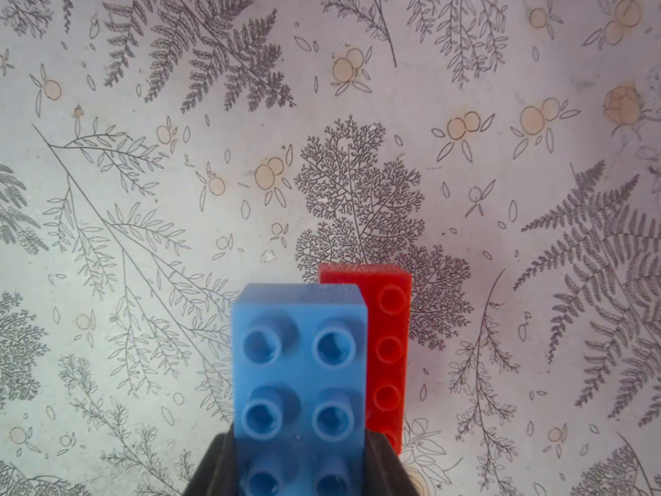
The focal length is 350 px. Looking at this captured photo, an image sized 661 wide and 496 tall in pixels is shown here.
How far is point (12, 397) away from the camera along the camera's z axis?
0.543 ft

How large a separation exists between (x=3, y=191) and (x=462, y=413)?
0.257m

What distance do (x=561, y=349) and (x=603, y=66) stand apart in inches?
5.14

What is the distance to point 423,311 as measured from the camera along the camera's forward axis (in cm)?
18.3

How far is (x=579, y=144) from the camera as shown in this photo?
0.183 meters

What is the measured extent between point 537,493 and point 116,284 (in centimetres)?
25.0

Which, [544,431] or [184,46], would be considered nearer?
[184,46]

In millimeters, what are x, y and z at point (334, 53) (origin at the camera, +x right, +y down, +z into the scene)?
(1, -85, 166)

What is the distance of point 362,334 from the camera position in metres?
0.087

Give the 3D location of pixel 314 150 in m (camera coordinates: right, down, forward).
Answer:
(-0.009, -0.044, 0.170)

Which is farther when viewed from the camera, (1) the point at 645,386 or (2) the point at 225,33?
(1) the point at 645,386

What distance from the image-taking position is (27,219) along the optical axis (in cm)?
15.8

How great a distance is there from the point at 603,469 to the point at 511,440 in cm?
5.5

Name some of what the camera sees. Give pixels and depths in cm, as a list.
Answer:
- long blue brick (298,385): 8.5 cm

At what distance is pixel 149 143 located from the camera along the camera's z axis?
0.529 ft

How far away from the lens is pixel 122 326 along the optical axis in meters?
0.168

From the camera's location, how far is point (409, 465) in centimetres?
19.1
